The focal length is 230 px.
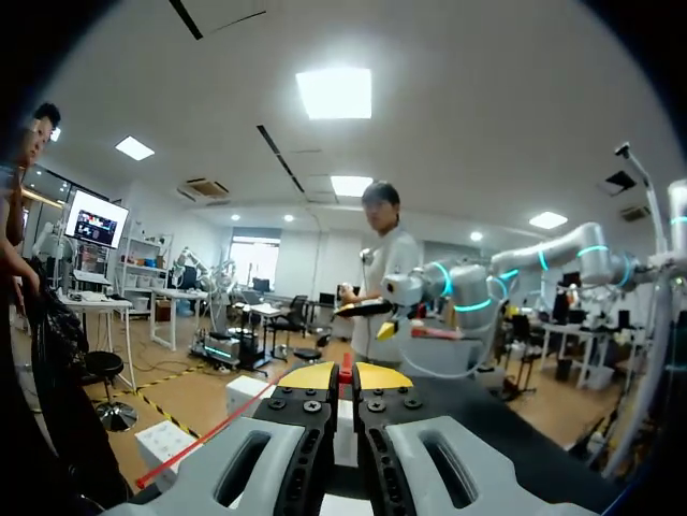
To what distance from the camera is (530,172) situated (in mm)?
1994

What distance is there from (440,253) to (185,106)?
5.25 m

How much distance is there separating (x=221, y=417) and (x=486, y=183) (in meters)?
3.86

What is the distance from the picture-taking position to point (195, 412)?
1.15m

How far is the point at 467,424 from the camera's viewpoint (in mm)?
395

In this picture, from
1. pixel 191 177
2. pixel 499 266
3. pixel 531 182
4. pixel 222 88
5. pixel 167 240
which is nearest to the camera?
pixel 499 266

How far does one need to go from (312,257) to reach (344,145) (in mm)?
3150

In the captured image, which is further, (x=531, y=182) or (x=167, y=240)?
(x=167, y=240)

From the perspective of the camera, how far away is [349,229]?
16.683ft

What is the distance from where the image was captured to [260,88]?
1.40 meters

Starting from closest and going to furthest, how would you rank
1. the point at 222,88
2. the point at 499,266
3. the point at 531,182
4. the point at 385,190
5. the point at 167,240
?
1. the point at 499,266
2. the point at 385,190
3. the point at 222,88
4. the point at 531,182
5. the point at 167,240

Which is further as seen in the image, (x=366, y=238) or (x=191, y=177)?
(x=366, y=238)

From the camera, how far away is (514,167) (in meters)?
2.02

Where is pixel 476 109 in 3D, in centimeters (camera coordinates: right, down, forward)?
(110.6, -136.0, 139.5)

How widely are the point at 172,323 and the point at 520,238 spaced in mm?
6368

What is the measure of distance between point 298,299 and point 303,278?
5.891 feet

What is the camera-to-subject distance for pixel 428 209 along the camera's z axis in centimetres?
374.1

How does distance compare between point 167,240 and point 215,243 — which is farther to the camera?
point 215,243

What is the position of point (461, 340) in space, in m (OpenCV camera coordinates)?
(0.918, 0.609, 1.631)

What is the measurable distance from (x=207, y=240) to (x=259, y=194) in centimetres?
240.9

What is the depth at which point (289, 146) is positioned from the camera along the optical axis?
7.640ft

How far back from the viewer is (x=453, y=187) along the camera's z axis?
286.0cm

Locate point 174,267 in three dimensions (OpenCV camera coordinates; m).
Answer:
(-2.157, 0.018, 2.217)
